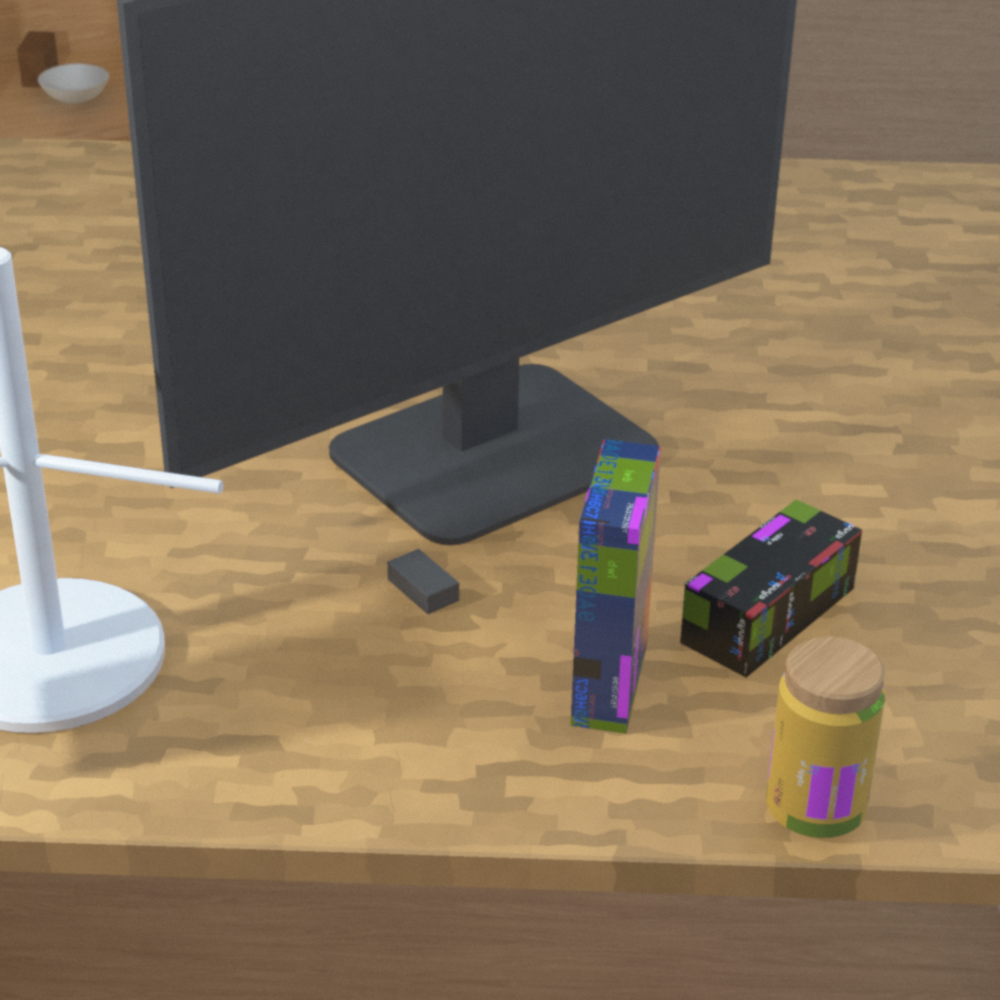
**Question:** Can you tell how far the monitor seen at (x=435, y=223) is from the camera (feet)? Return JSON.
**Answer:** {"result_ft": 4.6}

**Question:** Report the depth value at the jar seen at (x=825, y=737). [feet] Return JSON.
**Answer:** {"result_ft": 3.8}

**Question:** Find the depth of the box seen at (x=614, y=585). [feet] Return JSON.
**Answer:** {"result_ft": 4.0}

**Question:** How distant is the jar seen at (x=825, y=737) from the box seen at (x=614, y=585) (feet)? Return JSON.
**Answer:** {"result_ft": 0.5}

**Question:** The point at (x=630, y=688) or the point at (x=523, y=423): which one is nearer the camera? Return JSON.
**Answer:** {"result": "point at (x=630, y=688)"}

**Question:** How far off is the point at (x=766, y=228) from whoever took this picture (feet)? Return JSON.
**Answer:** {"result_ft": 5.3}

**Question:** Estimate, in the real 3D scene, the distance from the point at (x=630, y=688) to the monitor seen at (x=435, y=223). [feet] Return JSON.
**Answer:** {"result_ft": 1.2}

